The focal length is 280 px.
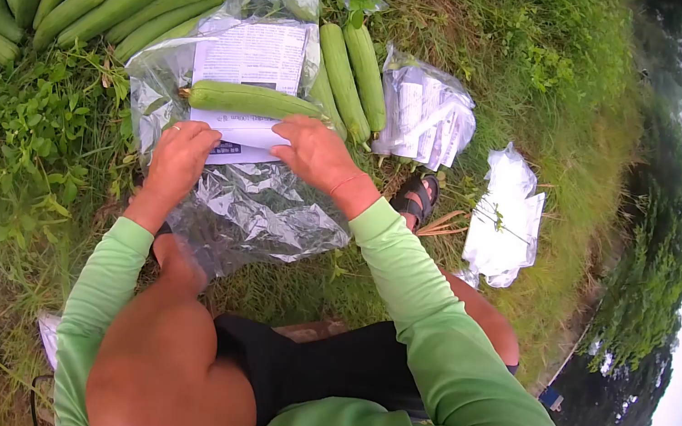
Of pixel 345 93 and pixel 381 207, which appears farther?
pixel 345 93

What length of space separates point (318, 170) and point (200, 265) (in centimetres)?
31.0

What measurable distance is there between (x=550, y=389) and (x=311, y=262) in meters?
3.230

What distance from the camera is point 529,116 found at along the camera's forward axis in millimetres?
861

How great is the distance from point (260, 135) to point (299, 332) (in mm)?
394

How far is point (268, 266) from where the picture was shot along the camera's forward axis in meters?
0.596

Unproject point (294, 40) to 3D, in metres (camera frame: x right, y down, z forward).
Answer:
(-0.077, -0.317, 0.438)

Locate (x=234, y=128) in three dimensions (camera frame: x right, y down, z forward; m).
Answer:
(-0.187, -0.153, 0.462)

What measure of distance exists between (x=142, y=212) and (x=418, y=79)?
0.576m

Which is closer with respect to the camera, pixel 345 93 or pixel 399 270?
pixel 399 270

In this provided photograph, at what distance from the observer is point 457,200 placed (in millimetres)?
773

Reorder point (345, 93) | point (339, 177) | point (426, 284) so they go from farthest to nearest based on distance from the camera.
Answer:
point (345, 93), point (339, 177), point (426, 284)

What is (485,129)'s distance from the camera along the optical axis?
689mm

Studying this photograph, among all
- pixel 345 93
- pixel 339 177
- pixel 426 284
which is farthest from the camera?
pixel 345 93

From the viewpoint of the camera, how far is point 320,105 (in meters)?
0.508

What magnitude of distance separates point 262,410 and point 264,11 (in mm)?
592

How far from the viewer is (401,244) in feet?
1.163

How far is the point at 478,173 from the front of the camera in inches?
29.16

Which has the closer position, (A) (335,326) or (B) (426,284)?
(B) (426,284)

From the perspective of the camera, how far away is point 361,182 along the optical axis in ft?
1.228

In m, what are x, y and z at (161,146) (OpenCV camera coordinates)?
(-0.255, -0.099, 0.335)

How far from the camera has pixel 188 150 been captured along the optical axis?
0.326m

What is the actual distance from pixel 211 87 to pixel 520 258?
1228mm
